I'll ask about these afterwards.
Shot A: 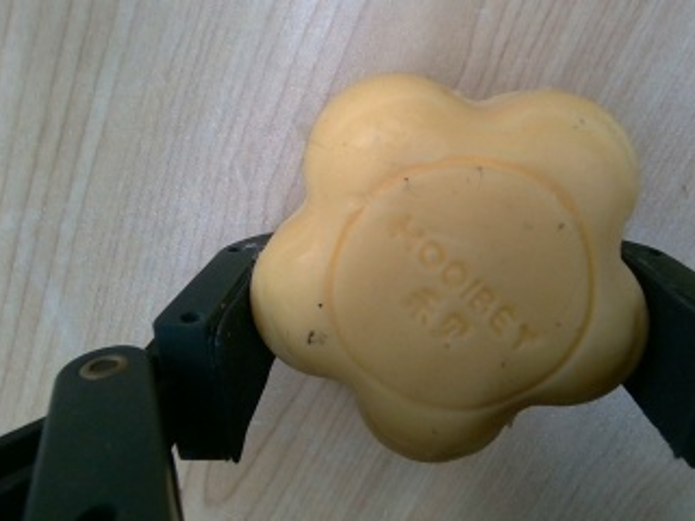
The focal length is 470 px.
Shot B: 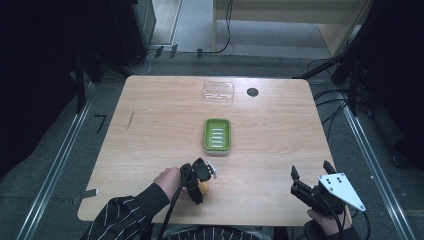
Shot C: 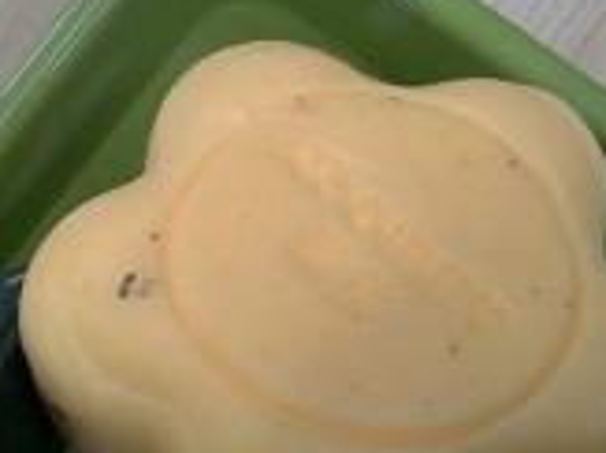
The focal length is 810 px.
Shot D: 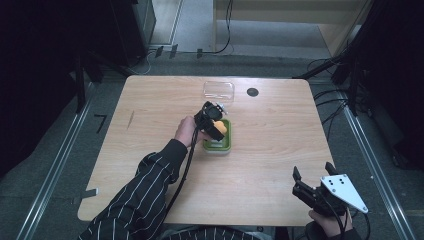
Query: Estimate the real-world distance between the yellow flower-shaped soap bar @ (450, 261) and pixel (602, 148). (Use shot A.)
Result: Approx. 2.6 cm
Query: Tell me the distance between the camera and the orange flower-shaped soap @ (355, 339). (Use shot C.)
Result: Approx. 6.2 cm
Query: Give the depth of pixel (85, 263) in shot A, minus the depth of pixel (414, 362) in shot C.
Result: 5.0 cm
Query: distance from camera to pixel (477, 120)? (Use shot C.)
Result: Approx. 7.1 cm
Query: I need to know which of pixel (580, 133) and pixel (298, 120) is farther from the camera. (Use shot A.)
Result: Pixel (298, 120)
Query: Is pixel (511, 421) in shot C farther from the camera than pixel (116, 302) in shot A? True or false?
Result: False
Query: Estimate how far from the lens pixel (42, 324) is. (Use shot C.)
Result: Approx. 6.6 cm
